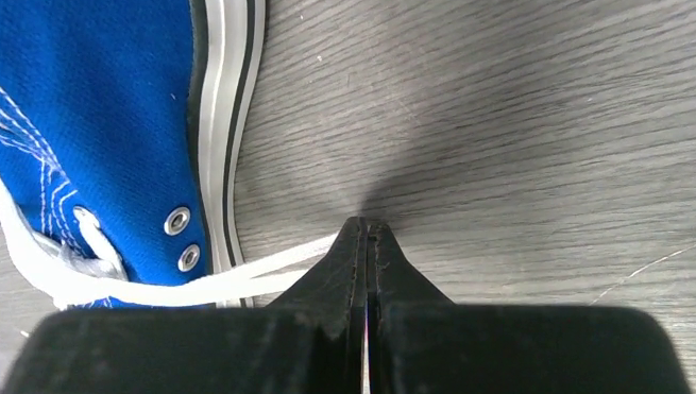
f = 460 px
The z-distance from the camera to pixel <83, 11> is 0.088 meters.
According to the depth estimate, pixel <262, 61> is 0.138 meters from the camera.
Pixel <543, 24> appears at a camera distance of 0.098 meters.
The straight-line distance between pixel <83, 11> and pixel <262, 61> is 0.056 meters.
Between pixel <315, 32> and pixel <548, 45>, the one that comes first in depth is pixel <548, 45>.
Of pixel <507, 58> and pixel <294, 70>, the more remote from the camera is pixel <294, 70>.
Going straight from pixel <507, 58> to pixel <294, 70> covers 0.061 meters.
